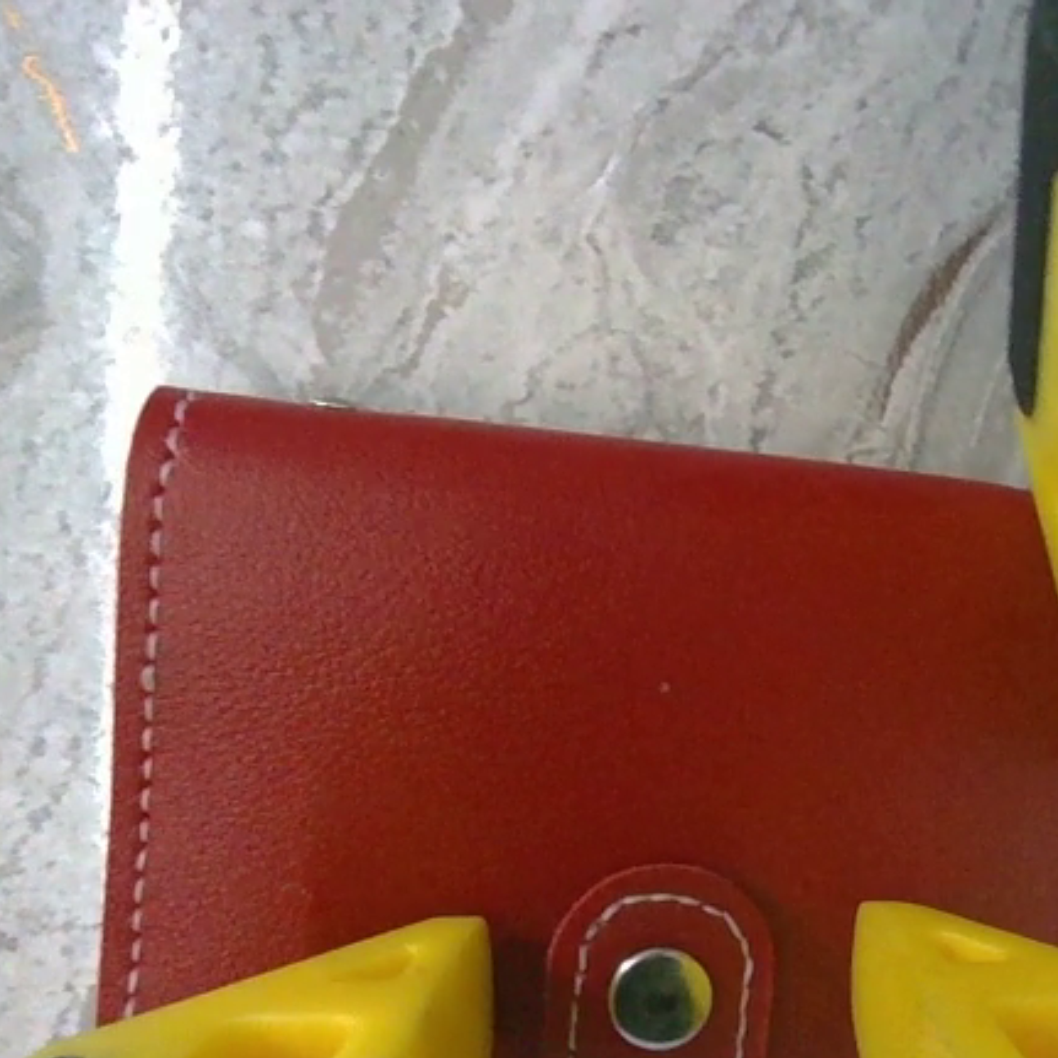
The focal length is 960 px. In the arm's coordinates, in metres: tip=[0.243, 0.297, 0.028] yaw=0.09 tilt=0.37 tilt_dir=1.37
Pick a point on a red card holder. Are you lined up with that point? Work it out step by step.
Red card holder: pixel (607, 698)
Spot straight below the gripper: (674, 953)
Gap right in the image ≈ -0.006 m
Gap up in the image ≈ 0.026 m
Image right, in the arm's axes = (cos(yaw), sin(yaw)) = (cos(0.09), sin(0.09)) = (0.996, 0.090)
Image up, in the arm's axes = (-sin(yaw), cos(yaw)) = (-0.090, 0.996)
Move = gap right × image right + gap up × image up = -0.006 × (0.996, 0.090) + 0.026 × (-0.090, 0.996) = (-0.008, 0.025) m
Goal = tip + move = (0.243, 0.297) + (-0.008, 0.025) = (0.235, 0.322) m
Distance to move = √((-0.008)² + 0.025²) = 0.026 m
Lined up (within 0.02 m)? 0.026 ≥ 0.02, so no
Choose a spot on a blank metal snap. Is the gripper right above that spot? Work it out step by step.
Blank metal snap: pixel (664, 995)
Spot straight below the gripper: (674, 953)
Gap right in the image ≈ -0.001 m
Gap up in the image ≈ -0.003 m
Image right, in the arm's axes = (cos(yaw), sin(yaw)) = (cos(0.09), sin(0.09)) = (0.996, 0.090)
Image up, in the arm's axes = (-sin(yaw), cos(yaw)) = (-0.090, 0.996)
Move = gap right × image right + gap up × image up = -0.001 × (0.996, 0.090) + (-0.003) × (-0.090, 0.996) = (-0.001, -0.003) m
Goal = tip + move = (0.243, 0.297) + (-0.001, -0.003) = (0.242, 0.294) m
Distance to move = √((-0.001)² + (-0.003)²) = 0.003 m
Lined up (within 0.02 m)? 0.003 < 0.02, so yes
